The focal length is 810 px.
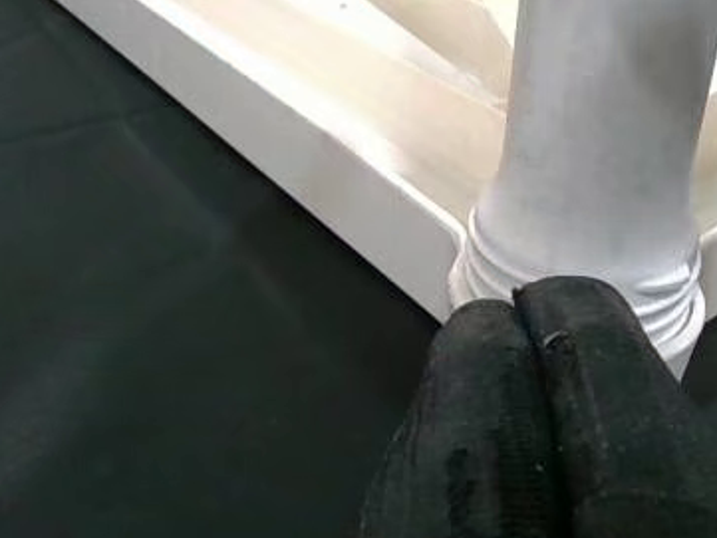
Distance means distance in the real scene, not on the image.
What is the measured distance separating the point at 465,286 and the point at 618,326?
0.226 feet

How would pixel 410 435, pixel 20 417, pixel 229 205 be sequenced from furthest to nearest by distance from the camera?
1. pixel 229 205
2. pixel 20 417
3. pixel 410 435

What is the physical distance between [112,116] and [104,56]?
1.94 inches

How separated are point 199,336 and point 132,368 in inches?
0.60

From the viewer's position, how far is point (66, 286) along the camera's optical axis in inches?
7.84

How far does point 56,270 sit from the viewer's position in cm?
20.4

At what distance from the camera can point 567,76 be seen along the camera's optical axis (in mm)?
115

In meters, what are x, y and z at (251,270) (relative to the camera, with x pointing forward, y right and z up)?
(0.203, -0.025, 0.000)

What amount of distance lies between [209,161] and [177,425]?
0.104 meters

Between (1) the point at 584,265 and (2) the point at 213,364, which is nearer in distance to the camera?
(1) the point at 584,265

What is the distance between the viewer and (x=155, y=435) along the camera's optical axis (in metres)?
0.159

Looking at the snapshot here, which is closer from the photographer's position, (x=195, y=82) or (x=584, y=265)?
(x=584, y=265)

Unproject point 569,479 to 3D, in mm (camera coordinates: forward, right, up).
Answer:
(63, 16, -16)

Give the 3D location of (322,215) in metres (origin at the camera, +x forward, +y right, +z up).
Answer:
(0.204, -0.008, 0.013)

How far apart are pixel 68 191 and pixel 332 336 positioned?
0.317 ft

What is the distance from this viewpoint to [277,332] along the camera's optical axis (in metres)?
0.183

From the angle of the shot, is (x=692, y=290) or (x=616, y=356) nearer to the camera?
(x=616, y=356)

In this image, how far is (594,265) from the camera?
12.6 centimetres

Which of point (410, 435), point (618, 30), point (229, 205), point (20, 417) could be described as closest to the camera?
point (410, 435)

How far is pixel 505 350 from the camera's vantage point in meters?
0.076

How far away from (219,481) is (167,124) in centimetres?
14.6

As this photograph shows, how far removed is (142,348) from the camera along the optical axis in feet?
0.591

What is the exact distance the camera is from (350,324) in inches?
7.30
